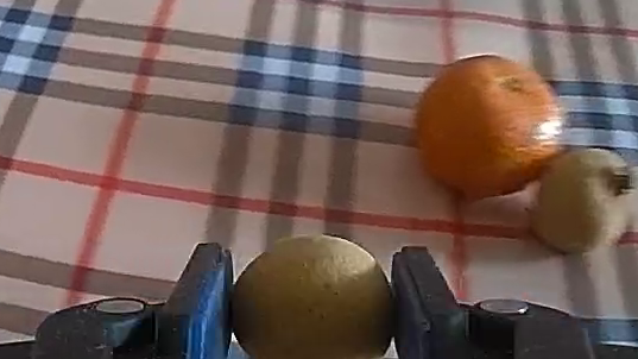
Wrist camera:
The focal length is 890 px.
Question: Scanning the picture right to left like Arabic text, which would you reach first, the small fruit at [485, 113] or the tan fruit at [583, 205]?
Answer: the tan fruit

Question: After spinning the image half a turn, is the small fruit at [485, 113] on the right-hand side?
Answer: no

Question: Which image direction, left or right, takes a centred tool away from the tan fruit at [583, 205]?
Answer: left

